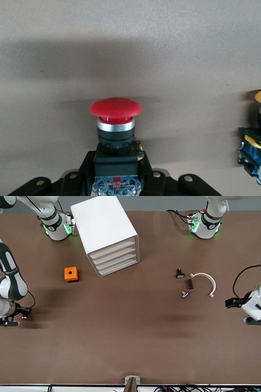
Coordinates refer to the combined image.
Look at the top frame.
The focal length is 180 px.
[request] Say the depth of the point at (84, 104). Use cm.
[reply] 14.8 cm
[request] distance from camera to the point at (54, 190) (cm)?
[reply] 10.9 cm
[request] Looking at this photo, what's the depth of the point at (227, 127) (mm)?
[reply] 163 mm
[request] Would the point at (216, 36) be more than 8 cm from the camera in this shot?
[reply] Yes
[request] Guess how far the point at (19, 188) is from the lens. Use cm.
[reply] 10.2 cm
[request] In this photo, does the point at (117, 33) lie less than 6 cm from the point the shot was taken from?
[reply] No
